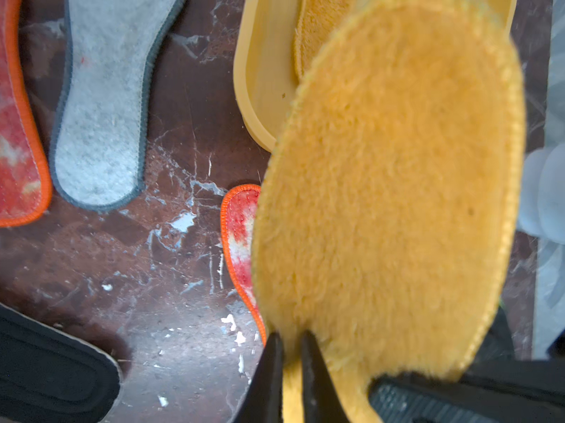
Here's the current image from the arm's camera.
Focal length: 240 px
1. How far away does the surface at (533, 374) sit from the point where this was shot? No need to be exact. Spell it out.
eight centimetres
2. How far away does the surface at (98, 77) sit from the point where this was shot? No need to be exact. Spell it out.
nineteen centimetres
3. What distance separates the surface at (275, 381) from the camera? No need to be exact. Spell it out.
seven centimetres
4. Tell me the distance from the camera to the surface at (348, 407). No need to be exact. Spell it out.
nine centimetres
